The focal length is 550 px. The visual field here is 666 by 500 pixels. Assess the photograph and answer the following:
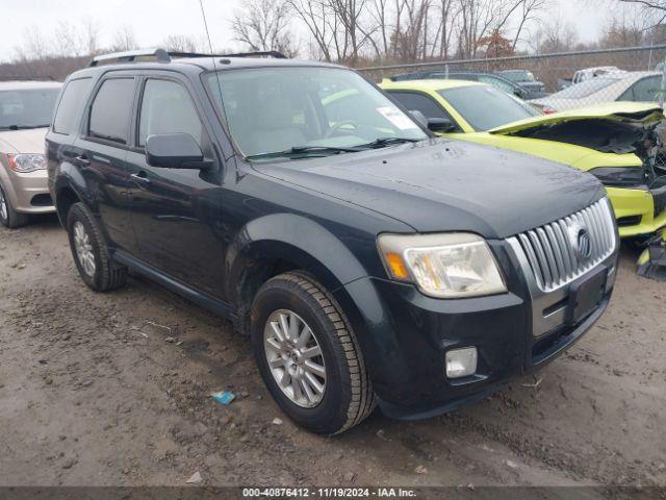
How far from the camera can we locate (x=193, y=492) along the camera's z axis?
8.01 ft

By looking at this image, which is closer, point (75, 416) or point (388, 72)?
point (75, 416)

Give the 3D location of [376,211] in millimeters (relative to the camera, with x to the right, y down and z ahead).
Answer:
(185, -162, 2342)

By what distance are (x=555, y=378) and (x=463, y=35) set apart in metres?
33.3

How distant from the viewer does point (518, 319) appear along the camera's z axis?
7.39 feet

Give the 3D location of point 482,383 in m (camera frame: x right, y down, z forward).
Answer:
(0.63, 0.56, 2.30)

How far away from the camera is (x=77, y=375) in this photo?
3520 mm

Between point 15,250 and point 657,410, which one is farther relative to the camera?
point 15,250

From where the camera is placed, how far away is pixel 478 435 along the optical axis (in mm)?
2762

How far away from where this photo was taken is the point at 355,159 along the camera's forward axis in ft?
9.79

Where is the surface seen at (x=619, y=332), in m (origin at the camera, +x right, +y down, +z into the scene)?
(1.98, 0.57, 3.79)

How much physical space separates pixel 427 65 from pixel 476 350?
9975 mm

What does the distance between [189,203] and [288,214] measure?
33.4 inches

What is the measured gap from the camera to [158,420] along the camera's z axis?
299cm

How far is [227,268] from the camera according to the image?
9.87ft

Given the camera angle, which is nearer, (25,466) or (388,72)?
(25,466)

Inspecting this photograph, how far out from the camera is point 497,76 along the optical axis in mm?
12375

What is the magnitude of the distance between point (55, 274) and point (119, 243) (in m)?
1.76

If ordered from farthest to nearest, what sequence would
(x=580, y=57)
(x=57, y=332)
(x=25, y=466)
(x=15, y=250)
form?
1. (x=580, y=57)
2. (x=15, y=250)
3. (x=57, y=332)
4. (x=25, y=466)

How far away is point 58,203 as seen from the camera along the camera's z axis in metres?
4.93

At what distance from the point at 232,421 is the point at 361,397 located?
860 mm

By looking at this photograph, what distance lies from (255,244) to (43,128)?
20.9ft

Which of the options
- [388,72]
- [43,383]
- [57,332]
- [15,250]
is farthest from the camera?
[388,72]
